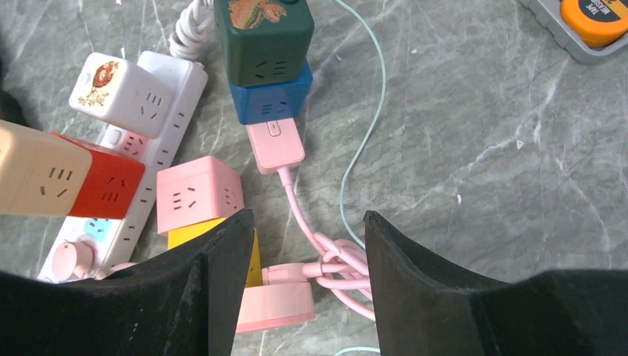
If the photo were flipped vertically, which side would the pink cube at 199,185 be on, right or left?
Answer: Left.
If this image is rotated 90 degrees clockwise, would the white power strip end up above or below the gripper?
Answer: Above.
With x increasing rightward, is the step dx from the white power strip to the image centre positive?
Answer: Yes.
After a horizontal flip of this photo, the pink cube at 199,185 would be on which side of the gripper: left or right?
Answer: Right.
